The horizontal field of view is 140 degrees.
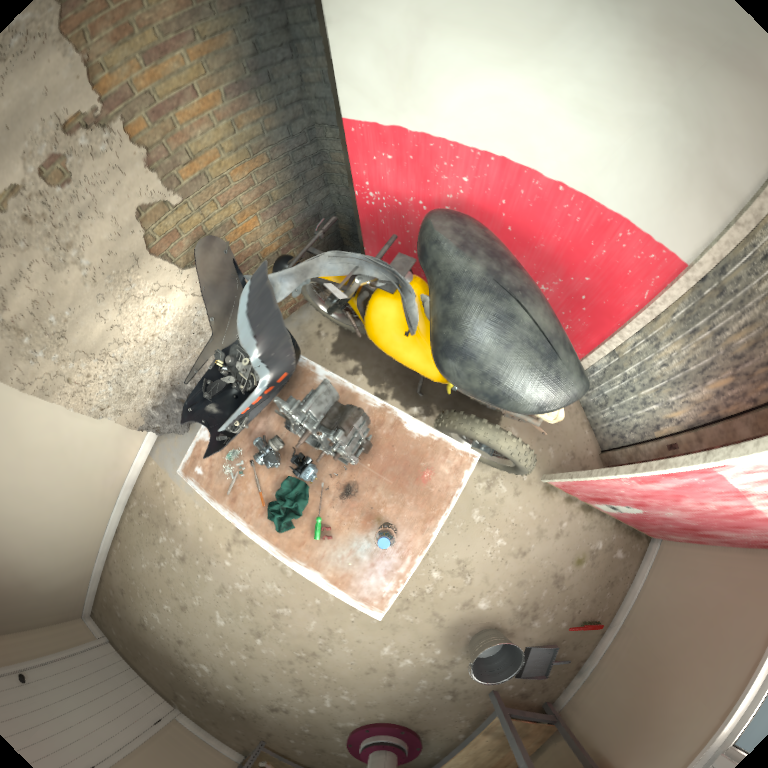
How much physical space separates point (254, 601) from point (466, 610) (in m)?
1.20

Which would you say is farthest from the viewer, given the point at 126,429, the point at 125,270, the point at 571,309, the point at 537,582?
the point at 126,429

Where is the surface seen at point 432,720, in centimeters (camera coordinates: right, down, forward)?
(29.5, 205.0, 109.5)

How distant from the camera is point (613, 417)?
4.484ft

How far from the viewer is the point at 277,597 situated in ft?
4.64

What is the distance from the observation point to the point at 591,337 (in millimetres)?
1294

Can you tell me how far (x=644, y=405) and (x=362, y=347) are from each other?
1559 mm

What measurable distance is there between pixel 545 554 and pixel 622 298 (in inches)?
53.66

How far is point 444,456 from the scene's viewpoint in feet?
3.34

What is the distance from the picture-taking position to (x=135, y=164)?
615 mm

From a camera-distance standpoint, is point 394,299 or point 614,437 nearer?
point 394,299

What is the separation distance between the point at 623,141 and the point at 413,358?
3.523ft

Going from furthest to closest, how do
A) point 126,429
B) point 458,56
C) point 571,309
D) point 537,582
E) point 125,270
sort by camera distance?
point 126,429 → point 537,582 → point 571,309 → point 125,270 → point 458,56

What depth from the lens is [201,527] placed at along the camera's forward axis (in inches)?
61.03

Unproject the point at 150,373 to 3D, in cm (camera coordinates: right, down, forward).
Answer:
(-126.4, -5.7, 137.0)

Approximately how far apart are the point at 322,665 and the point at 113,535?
5.751 feet

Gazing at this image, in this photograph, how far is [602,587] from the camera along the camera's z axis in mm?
1287

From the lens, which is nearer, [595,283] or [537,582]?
[595,283]

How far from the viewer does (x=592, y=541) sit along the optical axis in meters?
1.39

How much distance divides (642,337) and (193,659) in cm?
317.8

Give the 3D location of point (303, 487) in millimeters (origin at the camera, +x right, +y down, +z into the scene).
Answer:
(-276, 355, 1011)

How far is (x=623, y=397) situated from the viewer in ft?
4.10

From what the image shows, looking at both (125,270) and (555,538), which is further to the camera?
(555,538)
